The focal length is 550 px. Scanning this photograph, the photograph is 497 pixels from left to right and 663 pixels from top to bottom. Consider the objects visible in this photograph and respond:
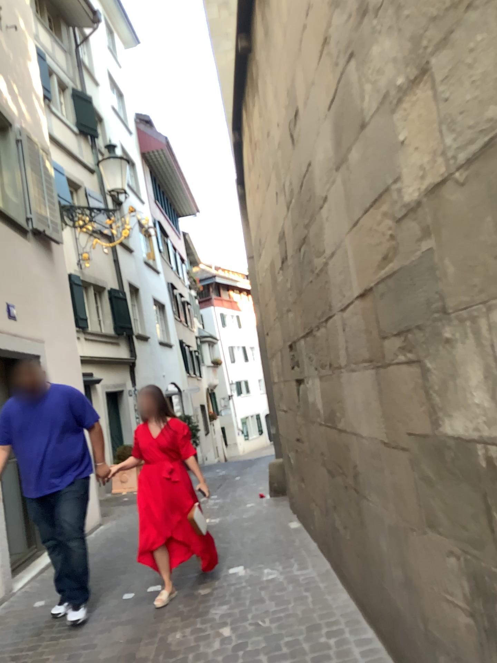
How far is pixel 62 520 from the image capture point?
383cm

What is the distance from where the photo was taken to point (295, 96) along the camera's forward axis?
3096mm

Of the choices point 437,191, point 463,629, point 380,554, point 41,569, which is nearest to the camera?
point 437,191

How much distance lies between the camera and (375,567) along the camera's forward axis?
2480 millimetres

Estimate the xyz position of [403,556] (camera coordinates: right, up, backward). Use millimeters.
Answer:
(595, -883, -2074)

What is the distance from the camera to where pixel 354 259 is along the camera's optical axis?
2.28m

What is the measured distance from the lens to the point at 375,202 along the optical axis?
1.94 m

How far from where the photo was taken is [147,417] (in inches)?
167

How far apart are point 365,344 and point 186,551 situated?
262 cm

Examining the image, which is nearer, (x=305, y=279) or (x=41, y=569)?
(x=305, y=279)

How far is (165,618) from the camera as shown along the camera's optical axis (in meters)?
3.45

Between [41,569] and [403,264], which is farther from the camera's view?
[41,569]

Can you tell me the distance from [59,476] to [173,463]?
0.82 m

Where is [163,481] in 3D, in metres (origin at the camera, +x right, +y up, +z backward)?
(-0.63, -1.18, -4.11)

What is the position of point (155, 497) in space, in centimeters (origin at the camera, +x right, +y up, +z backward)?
(-69, -130, -410)

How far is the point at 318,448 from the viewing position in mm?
3727

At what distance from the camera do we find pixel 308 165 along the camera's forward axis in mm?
2943

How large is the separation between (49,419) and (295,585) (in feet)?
6.62

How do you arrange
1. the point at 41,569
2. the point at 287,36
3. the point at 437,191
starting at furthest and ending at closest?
1. the point at 41,569
2. the point at 287,36
3. the point at 437,191

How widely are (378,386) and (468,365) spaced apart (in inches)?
29.7

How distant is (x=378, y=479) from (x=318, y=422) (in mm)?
1276

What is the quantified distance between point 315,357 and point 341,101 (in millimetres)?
1666

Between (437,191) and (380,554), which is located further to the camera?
(380,554)
